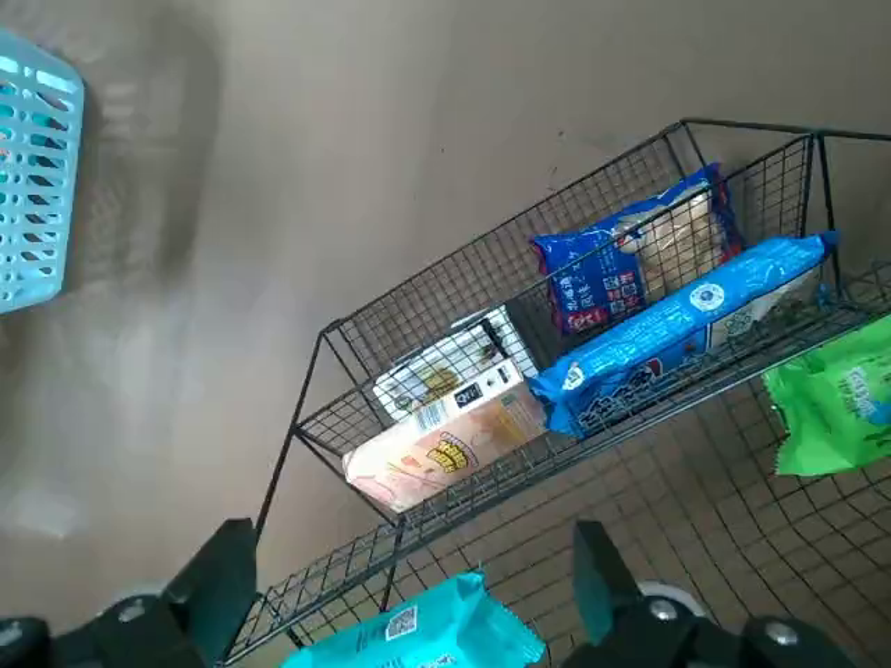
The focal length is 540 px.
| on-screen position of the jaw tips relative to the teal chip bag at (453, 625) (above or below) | above |
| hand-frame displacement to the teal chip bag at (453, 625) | 11 millimetres right, 79 millimetres down, 68 millimetres forward |
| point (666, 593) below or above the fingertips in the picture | below |
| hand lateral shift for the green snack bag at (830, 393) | 149 millimetres right |
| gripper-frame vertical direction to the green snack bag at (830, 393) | up |
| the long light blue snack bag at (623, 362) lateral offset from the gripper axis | 132 millimetres right |
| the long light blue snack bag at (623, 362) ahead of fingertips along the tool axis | 231 millimetres |
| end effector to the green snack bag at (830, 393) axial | 45 millimetres |
